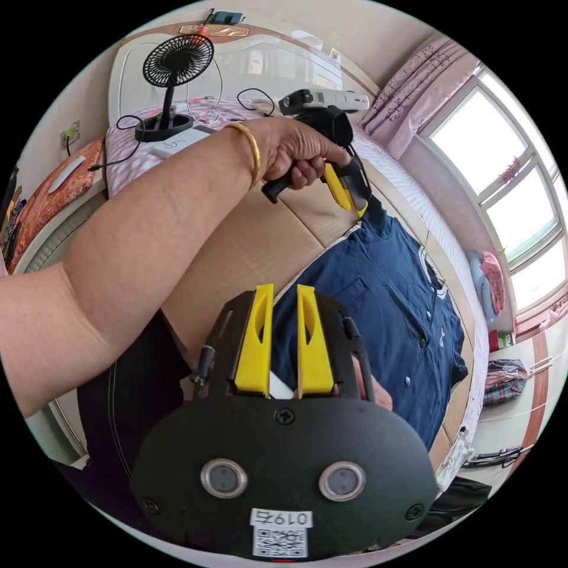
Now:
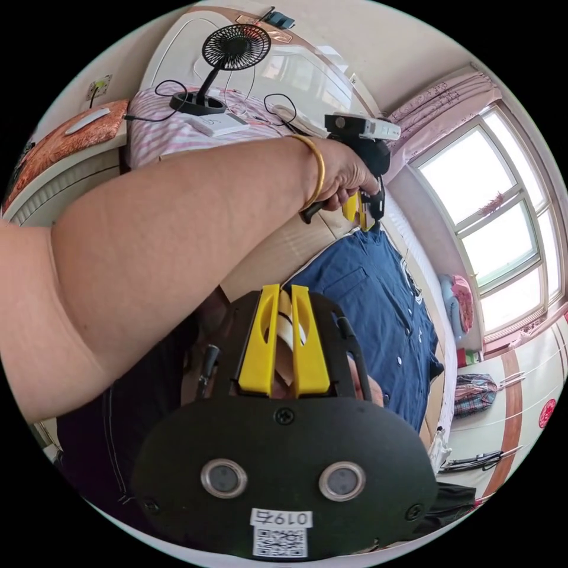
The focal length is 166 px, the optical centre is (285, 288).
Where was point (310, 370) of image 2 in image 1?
moved
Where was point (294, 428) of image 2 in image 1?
on the gripper
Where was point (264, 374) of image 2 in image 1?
moved
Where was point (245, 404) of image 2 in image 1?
on the gripper
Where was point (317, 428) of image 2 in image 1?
on the gripper
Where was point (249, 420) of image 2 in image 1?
on the gripper
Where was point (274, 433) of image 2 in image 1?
on the gripper
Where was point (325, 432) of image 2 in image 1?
on the gripper
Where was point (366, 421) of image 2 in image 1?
on the gripper
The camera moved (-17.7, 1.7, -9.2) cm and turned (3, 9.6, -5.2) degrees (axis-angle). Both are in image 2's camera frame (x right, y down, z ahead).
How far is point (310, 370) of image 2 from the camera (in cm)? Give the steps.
In image 1: it moved, so can't triangulate
Depth by eye: about 6.6 cm
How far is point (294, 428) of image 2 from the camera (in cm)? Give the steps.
In image 1: it moves with the camera, so can't triangulate
Depth by eye: about 4.0 cm
